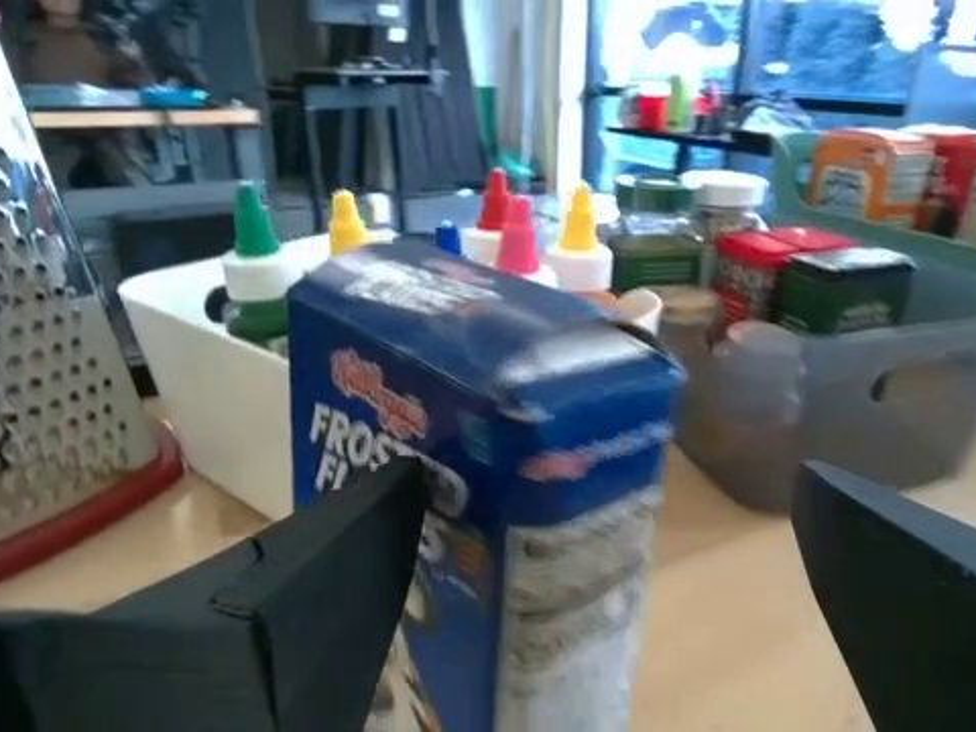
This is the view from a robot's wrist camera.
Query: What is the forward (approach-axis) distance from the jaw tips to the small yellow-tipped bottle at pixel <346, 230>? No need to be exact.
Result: 0.13 meters
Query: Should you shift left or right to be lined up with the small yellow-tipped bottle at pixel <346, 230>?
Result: Left
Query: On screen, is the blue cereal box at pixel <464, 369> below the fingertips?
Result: No
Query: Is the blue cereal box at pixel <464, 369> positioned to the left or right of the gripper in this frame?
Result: Left
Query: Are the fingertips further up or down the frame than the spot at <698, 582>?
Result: Up
